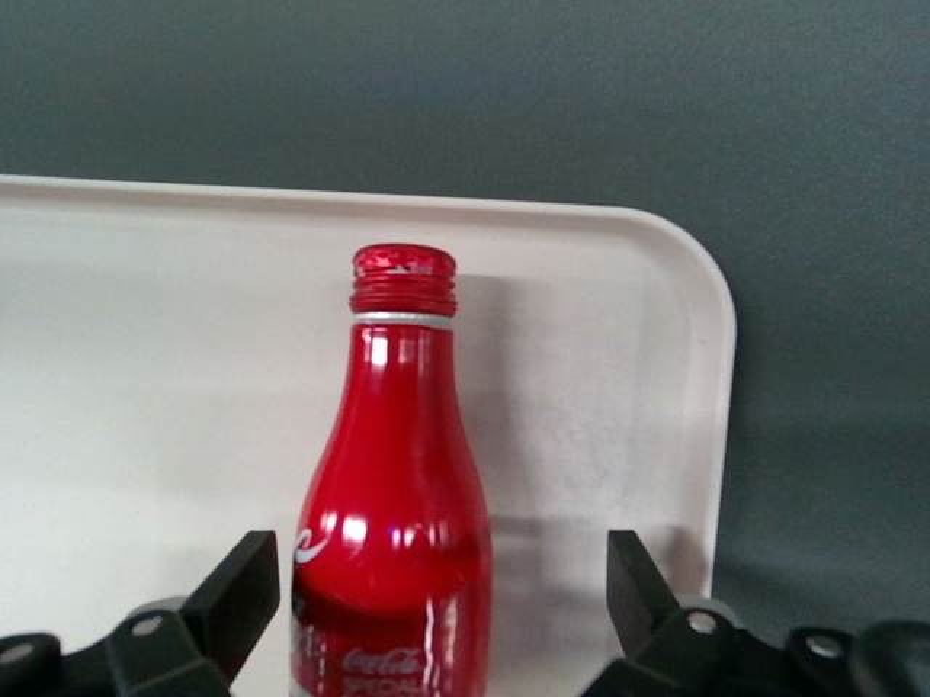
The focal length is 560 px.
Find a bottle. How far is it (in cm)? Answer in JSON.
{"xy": [393, 548], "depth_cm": 13.4}
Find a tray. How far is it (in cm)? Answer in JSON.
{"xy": [176, 318], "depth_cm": 19.8}
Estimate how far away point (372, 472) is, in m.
0.140
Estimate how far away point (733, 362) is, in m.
0.167
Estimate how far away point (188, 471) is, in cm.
19.4
